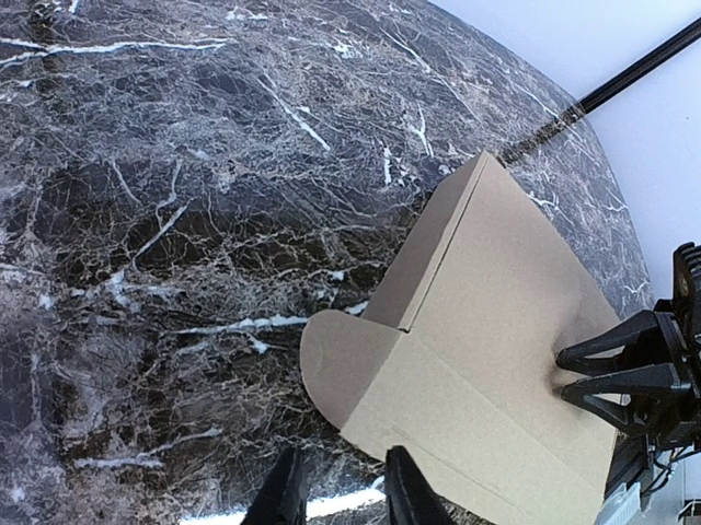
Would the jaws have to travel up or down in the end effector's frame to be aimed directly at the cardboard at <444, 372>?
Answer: It's down.
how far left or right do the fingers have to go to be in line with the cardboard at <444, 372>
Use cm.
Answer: My estimate is 5.1cm to the right.
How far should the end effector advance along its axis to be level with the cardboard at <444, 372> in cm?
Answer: Looks like 8.5cm.
